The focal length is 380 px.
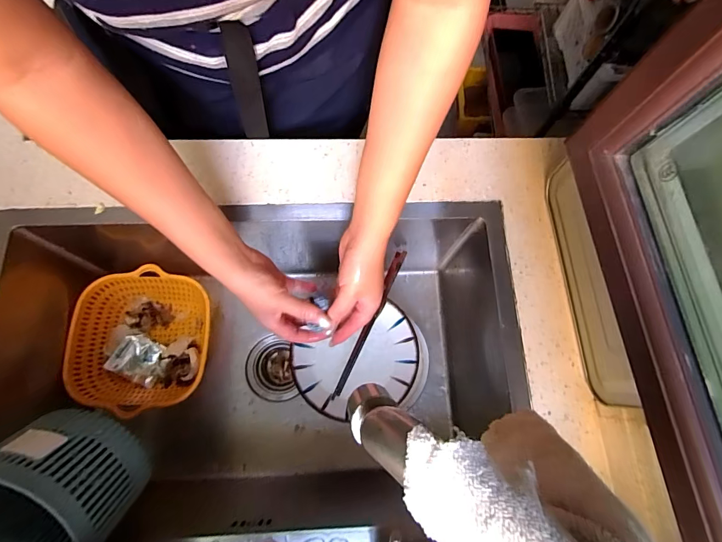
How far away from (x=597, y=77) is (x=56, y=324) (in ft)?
3.365

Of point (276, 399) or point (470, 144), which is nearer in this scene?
point (470, 144)

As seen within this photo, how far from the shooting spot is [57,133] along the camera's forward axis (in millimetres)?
319

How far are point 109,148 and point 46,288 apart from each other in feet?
1.467

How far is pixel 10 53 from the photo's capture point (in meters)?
0.273

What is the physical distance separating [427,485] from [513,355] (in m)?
0.377

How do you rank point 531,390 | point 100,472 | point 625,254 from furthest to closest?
point 531,390
point 100,472
point 625,254

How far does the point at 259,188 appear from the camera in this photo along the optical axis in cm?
50.6

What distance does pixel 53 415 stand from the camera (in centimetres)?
42.7

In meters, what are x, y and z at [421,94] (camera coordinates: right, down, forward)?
(0.058, -0.171, 0.370)

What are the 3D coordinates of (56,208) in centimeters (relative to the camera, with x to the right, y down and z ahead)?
(-38.3, -7.8, 48.0)

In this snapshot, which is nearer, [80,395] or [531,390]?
[531,390]

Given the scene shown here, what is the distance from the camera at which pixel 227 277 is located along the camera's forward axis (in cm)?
42.1

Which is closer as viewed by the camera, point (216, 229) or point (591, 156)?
point (591, 156)

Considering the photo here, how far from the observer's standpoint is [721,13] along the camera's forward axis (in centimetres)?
18.9

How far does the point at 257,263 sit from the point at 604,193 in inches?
13.74

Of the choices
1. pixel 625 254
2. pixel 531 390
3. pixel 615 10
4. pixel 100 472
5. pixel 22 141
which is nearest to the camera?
pixel 625 254

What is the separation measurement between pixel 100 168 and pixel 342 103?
1.146 feet

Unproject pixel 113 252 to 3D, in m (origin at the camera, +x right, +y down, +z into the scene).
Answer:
(-0.412, -0.032, 0.635)

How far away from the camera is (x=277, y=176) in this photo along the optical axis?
51.0cm

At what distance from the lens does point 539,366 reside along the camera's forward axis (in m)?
0.457

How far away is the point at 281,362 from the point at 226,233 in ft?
1.125

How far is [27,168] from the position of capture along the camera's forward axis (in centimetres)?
49.3
